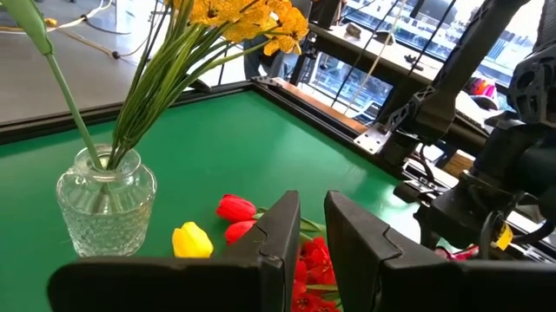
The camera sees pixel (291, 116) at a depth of 649 mm.
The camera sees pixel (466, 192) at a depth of 315 mm.
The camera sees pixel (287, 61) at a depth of 2373 mm.
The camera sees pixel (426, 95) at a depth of 510 mm.
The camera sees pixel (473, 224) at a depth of 283 mm.
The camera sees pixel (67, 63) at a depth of 2345 mm.
